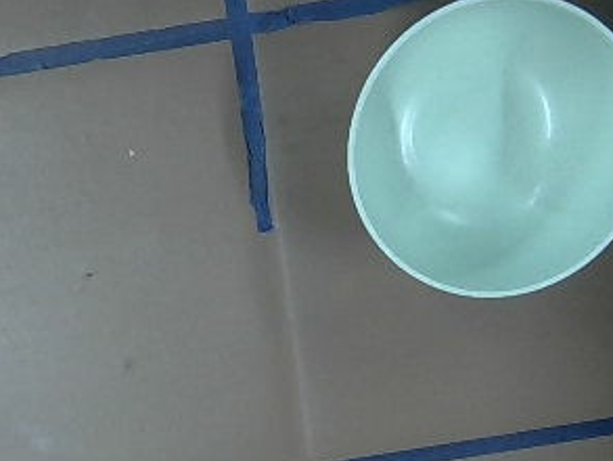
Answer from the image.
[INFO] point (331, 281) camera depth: 19.5 in
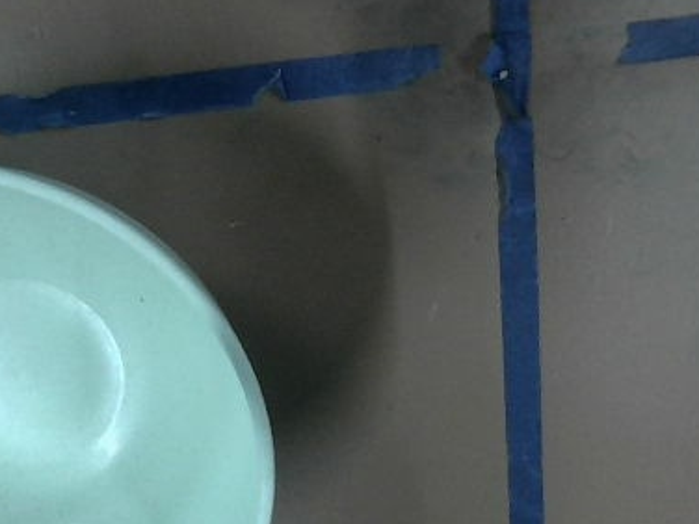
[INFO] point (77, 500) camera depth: 9.0 in
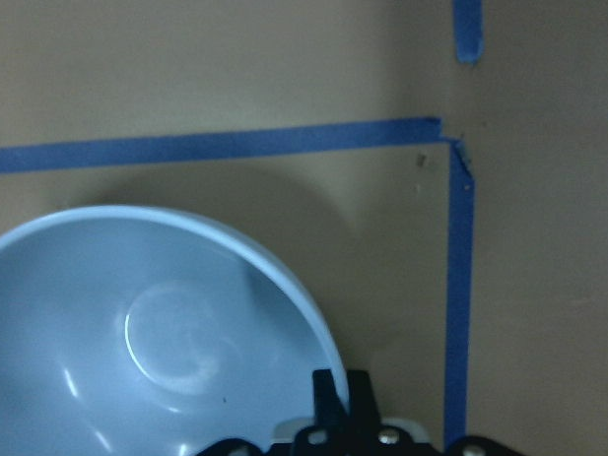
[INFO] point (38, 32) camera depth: 6.5 in
